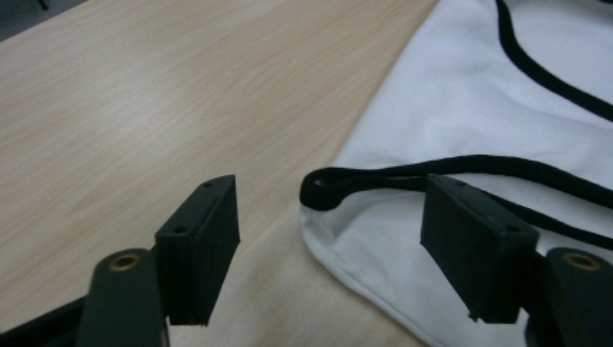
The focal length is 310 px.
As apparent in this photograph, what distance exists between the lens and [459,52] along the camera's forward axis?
176mm

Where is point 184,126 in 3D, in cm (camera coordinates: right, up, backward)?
(-6.4, 2.5, -16.5)

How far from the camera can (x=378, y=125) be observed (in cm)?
15.3

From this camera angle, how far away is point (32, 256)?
0.13 metres

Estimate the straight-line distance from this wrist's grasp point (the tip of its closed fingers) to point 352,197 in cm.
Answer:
2.5

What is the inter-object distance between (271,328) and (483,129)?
12.8 cm

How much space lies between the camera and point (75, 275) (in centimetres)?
12.8

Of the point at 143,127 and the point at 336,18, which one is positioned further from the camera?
the point at 336,18

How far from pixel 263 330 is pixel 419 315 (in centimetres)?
5.6

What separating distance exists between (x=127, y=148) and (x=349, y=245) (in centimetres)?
12.2

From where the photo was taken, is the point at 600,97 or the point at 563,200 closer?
the point at 563,200

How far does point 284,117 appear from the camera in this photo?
0.531 ft

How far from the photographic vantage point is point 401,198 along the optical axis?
133 millimetres

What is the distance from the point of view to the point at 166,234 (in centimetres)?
6.5

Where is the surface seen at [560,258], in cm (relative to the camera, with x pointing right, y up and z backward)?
(5.0, -1.7, -6.1)

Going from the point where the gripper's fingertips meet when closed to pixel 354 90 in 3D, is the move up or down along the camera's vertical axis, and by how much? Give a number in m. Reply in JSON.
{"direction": "up", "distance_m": 0.051}

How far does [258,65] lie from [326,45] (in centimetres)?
4.3

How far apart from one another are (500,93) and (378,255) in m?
0.11

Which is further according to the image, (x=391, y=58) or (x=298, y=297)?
(x=391, y=58)

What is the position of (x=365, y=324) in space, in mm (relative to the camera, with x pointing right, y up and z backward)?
(21, -54, -110)

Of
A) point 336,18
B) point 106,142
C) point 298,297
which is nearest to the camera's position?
point 298,297

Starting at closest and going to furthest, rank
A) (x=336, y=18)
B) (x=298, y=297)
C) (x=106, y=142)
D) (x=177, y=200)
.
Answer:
(x=298, y=297)
(x=177, y=200)
(x=106, y=142)
(x=336, y=18)

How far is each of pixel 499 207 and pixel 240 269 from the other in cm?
9.3

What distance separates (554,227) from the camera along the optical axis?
4.69 inches

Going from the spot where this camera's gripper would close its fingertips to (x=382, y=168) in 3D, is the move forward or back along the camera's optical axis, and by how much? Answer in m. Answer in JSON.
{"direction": "forward", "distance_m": 0.026}

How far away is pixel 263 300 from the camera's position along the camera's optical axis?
11.7cm

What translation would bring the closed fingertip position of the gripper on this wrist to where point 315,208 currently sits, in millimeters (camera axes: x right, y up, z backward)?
(-6, -8, -14)
